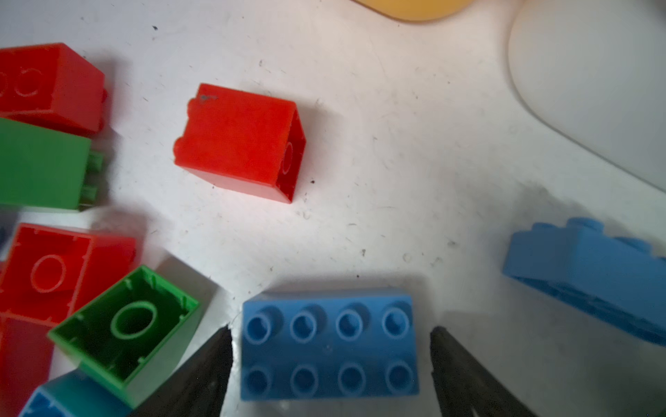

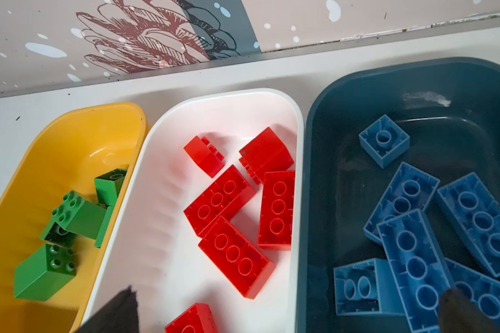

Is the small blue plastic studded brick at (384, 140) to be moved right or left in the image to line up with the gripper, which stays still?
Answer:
left
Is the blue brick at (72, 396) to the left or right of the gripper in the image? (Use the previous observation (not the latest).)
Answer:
left
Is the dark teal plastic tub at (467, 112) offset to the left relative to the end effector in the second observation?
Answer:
no
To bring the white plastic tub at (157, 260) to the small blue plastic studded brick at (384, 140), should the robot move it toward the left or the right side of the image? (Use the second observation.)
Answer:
right
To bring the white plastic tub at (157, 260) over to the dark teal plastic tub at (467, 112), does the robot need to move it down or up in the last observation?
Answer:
up
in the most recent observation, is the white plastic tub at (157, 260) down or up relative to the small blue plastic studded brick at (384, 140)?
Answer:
down
